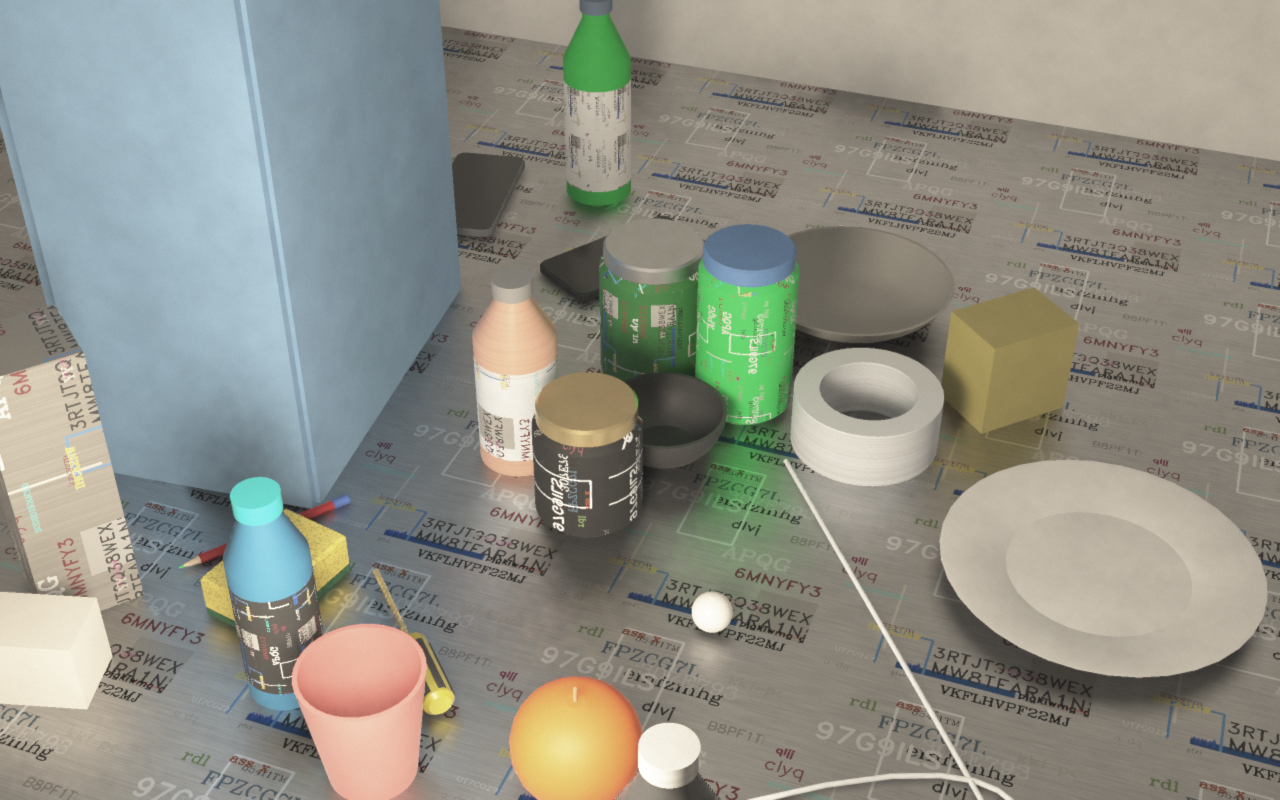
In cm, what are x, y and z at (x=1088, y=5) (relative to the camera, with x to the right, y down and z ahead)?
(45.0, -39.6, 163.9)

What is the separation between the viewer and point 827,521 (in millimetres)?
1214

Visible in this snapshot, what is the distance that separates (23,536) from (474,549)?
0.31 meters

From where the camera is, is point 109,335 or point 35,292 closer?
point 109,335

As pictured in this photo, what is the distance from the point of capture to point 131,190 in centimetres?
109.0

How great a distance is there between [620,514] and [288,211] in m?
0.32

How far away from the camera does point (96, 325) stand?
1.17 meters

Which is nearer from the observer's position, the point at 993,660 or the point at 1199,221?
the point at 993,660

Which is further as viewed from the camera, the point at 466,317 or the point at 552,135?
the point at 552,135

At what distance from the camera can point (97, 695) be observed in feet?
3.52

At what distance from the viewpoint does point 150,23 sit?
100.8 centimetres

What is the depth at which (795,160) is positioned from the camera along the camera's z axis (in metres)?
1.66

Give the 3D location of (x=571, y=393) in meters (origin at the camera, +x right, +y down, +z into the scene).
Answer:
(-0.049, -0.005, 1.174)

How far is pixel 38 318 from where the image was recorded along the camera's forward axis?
1.05 metres

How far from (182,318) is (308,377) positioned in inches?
3.79

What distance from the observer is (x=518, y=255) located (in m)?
1.51

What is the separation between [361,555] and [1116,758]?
1.763 feet
